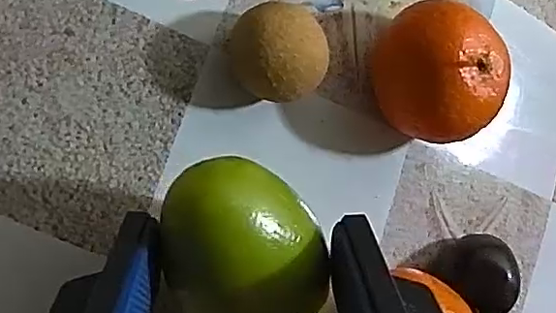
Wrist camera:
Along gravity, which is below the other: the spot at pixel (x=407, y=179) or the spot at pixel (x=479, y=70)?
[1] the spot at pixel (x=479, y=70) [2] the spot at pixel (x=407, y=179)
2
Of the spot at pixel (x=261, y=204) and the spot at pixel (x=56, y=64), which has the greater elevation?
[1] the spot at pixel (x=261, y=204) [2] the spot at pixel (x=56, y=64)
1
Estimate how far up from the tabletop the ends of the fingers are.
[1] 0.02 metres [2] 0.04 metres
1
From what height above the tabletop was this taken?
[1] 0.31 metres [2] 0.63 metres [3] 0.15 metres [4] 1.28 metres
3
